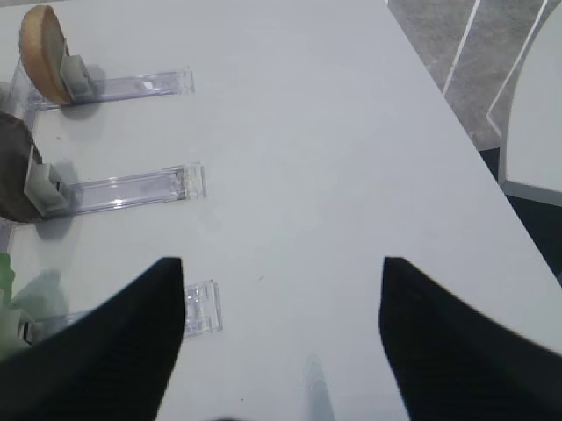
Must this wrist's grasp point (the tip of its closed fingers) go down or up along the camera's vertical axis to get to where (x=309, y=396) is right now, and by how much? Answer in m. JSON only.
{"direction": "down", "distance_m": 0.112}

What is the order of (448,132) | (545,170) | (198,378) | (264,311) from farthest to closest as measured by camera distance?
1. (545,170)
2. (448,132)
3. (264,311)
4. (198,378)

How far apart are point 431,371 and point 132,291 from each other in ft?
0.216

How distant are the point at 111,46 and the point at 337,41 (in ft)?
0.909

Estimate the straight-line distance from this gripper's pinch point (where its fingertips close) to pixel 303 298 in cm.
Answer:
22.1

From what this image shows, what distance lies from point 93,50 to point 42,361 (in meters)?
0.534

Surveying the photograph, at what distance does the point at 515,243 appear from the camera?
1.199 ft

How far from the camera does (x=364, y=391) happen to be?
0.298 meters

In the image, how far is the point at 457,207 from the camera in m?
0.387

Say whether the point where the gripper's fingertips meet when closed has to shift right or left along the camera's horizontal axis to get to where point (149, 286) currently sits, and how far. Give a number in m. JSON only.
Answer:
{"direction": "left", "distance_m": 0.030}

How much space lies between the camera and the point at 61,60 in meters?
0.422

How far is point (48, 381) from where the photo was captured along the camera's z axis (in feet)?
0.201

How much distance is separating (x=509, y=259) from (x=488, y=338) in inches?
12.54

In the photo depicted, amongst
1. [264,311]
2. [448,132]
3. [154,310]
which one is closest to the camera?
[154,310]

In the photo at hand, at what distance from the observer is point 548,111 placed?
537 millimetres

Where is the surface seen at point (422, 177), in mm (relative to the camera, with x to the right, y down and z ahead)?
(132, -19, 407)

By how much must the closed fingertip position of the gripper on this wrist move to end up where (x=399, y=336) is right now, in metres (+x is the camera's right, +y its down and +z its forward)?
(0.029, 0.009, -0.017)

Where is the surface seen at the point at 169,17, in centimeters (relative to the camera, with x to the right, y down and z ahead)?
(-14.8, -23.6, 56.4)

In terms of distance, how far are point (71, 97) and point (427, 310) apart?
0.458m

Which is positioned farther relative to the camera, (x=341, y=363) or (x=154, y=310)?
(x=341, y=363)

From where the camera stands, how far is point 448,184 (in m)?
0.402

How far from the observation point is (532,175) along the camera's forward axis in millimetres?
481

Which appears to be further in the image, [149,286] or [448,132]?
[448,132]

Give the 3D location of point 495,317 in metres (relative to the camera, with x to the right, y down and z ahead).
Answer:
(0.161, 0.092, 0.329)

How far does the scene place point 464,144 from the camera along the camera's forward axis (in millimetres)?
431

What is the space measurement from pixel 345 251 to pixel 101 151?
0.847 ft
